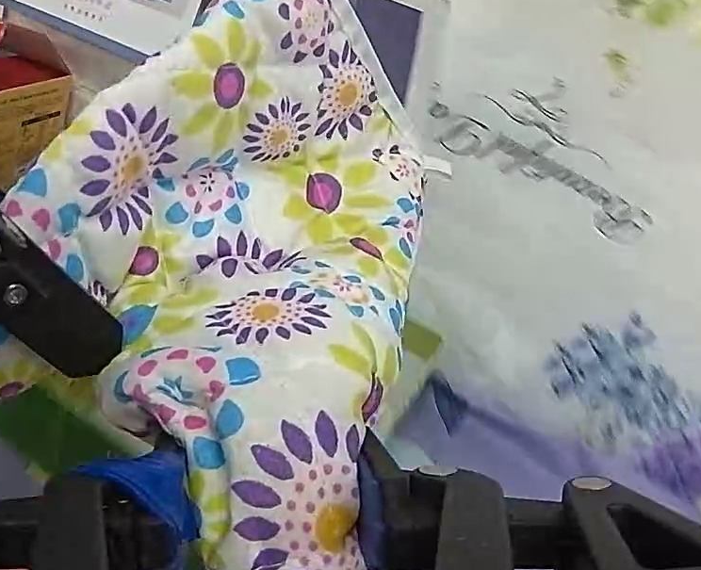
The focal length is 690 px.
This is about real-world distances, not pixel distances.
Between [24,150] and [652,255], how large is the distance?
47.3 cm

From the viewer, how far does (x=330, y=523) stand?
128 mm

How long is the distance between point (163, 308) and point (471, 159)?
328mm

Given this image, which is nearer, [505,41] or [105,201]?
[105,201]

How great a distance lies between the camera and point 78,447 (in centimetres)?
31.9

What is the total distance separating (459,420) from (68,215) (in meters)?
0.383

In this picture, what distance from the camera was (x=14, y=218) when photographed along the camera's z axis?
5.54 inches

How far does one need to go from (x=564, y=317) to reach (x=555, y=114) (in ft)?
0.435

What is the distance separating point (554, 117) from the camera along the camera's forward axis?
41.7 cm

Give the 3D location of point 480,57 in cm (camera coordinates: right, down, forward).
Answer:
(8.3, -14.1, 42.1)

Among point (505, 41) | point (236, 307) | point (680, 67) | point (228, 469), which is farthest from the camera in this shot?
point (505, 41)

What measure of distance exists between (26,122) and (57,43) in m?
0.077

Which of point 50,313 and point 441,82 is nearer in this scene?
point 50,313

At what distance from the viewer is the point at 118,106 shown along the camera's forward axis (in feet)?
0.497

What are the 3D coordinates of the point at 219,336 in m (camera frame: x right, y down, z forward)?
(-0.027, 0.011, 0.143)

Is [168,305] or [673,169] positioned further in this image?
[673,169]

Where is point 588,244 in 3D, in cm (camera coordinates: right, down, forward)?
(15.3, -2.5, 43.3)

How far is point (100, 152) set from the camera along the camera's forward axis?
0.150 metres

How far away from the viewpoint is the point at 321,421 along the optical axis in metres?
0.131

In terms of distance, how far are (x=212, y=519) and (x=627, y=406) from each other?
15.64 inches

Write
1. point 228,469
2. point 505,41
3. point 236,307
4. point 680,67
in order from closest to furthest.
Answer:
point 228,469
point 236,307
point 680,67
point 505,41

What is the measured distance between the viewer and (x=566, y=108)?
1.346 feet

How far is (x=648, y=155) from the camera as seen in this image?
40.0cm
